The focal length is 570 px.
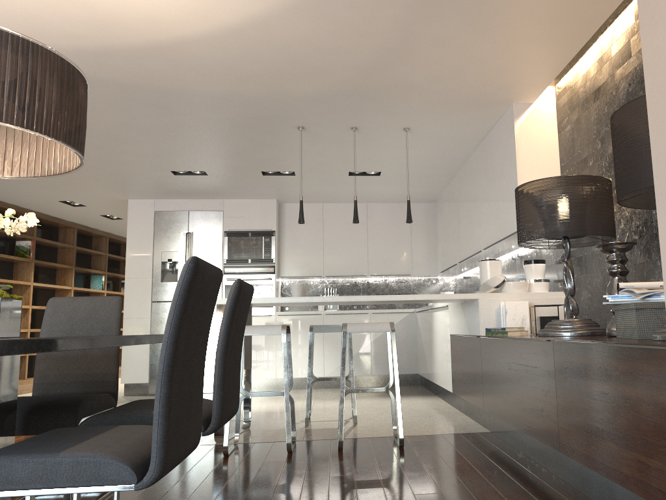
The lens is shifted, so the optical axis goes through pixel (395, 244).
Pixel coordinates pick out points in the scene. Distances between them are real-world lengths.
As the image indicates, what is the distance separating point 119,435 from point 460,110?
12.2ft

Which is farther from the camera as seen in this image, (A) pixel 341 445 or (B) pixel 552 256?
(B) pixel 552 256

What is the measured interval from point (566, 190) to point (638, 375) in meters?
1.54

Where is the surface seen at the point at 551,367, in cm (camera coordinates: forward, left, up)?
(284, -77, -61)

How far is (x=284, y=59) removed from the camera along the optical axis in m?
3.71

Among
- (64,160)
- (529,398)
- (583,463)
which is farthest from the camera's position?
(529,398)

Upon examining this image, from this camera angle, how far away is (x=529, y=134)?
451 cm

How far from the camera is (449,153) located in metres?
5.84

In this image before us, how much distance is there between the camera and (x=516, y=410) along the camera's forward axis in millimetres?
3397

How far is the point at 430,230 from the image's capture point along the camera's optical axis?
8085mm

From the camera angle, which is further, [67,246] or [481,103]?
[67,246]

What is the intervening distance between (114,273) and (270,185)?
4.77 meters

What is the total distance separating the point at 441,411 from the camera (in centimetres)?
519

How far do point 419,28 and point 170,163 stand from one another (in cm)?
359

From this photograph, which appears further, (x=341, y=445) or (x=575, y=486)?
(x=341, y=445)

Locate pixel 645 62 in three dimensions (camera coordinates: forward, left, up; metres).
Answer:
(1.47, -0.64, 0.47)

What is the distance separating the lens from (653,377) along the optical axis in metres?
1.92

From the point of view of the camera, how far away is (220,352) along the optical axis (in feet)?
6.93

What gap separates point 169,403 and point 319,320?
20.1ft

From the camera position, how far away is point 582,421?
2.49 metres

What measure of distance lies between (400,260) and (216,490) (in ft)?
17.6

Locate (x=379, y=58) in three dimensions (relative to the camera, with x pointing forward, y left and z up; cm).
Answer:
(373, 11, 121)

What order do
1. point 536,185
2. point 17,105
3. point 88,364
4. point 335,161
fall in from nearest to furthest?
1. point 17,105
2. point 88,364
3. point 536,185
4. point 335,161
